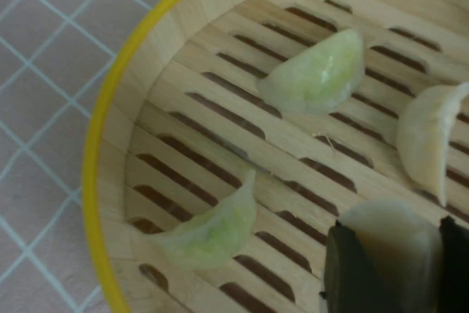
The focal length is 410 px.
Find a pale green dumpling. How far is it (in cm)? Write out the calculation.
Pixel: (314, 81)
Endpoints: (275, 106), (364, 54)
Size in the image = sqrt((364 - 275)**2 + (106 - 54)**2) = 103 px
Actual size ~ 4.9 cm
Distance from the camera = focal length * actual size / size in the image = 410 * 4.9 / 103 = 19.5 cm
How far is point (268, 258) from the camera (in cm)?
17.4
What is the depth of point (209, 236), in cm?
16.4
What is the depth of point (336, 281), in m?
0.09
